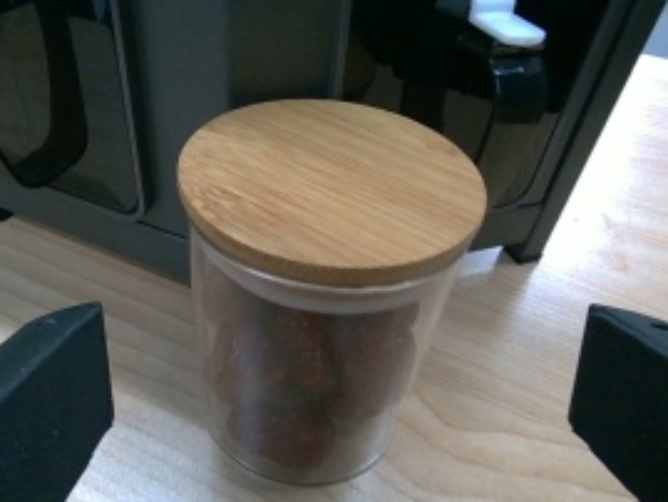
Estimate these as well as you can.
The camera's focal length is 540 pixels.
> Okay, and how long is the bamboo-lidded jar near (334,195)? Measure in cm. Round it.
About 8 cm.
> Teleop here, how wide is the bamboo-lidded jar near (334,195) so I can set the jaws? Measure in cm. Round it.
About 5 cm.
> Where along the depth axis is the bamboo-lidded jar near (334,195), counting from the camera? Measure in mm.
About 90 mm.
